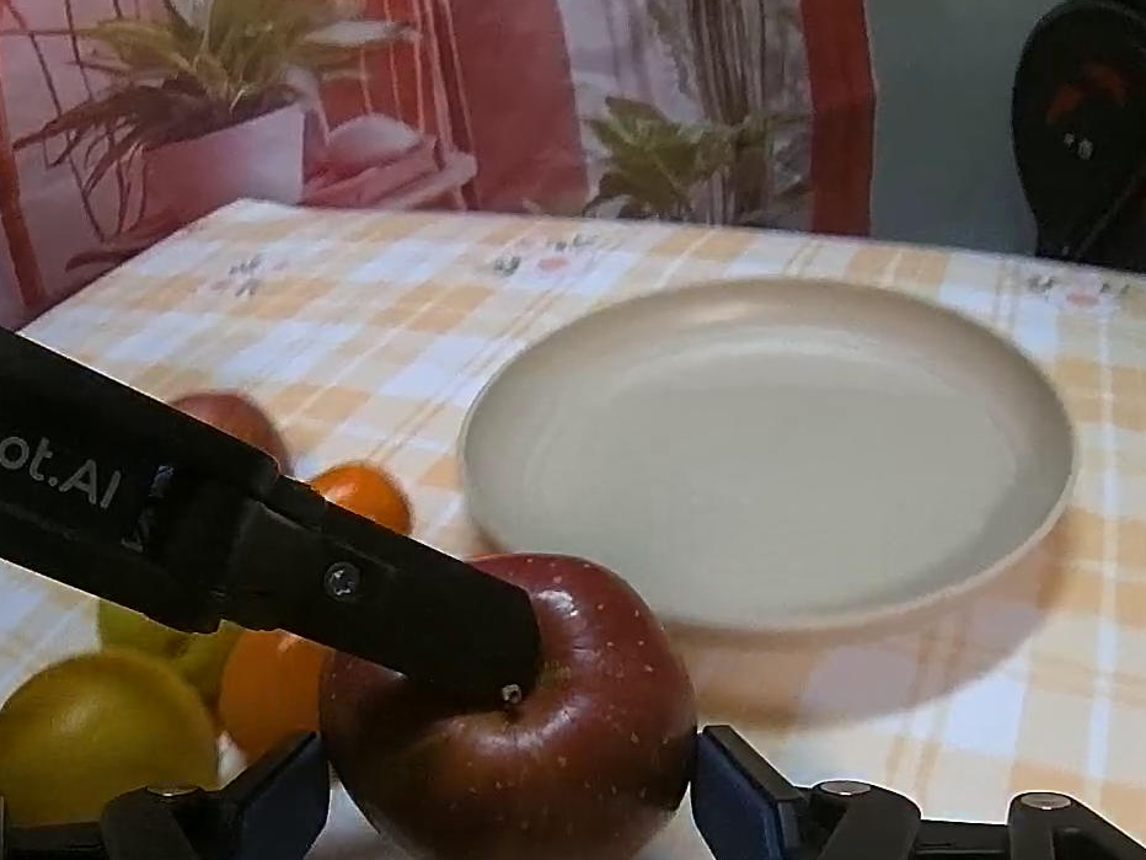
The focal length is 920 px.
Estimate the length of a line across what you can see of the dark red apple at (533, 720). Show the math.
True size ≈ 5.3 cm
Opposite edges: (378, 830), (663, 630)
Size in the image = √((663 - 378)² + (830 - 630)²) = 348 px
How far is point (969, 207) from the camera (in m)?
1.379
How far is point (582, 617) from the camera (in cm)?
13.8
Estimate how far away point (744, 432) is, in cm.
30.7
